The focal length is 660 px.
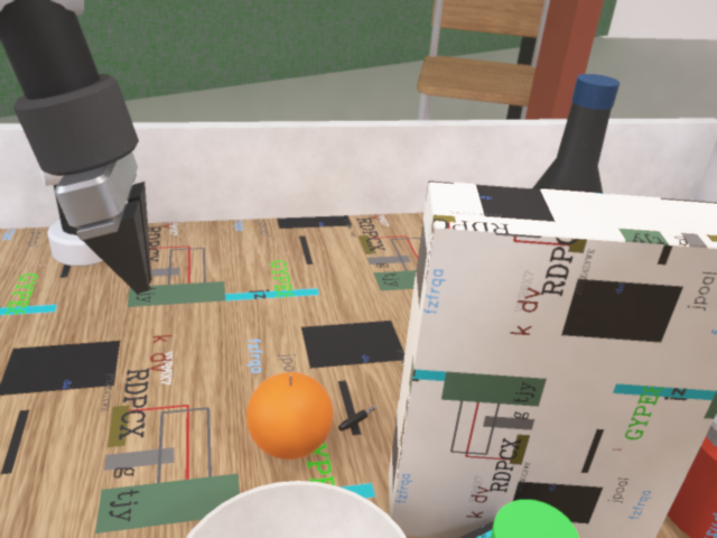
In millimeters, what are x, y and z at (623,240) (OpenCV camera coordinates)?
(142, -15, 353)

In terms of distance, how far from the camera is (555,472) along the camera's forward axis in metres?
0.449

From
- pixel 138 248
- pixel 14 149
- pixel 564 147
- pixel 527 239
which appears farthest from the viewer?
pixel 14 149

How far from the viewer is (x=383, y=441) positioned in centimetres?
57.0

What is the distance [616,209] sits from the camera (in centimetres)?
38.4

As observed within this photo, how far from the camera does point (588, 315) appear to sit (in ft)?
1.243

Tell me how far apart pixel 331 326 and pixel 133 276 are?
29.5 cm

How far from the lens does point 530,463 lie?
44.5 cm

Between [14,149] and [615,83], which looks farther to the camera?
[14,149]

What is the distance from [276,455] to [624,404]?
264mm

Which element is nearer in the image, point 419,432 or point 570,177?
point 419,432

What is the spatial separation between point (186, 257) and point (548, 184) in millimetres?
461

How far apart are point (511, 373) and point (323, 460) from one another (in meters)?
0.211

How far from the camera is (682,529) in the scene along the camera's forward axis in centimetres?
50.4

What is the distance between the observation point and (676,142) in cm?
96.8

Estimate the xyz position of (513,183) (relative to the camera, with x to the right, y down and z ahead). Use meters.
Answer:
(0.223, -0.123, 0.947)

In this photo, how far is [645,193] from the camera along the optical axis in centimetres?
100.6
